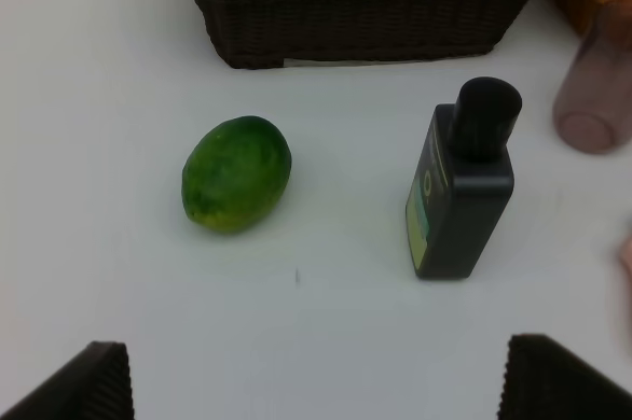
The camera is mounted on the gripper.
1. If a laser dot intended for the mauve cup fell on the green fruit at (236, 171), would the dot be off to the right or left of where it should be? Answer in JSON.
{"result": "left"}
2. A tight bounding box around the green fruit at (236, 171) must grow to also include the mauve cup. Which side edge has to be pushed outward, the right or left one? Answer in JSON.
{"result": "right"}
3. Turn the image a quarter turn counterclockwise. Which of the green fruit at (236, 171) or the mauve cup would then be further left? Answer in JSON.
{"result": "the mauve cup"}
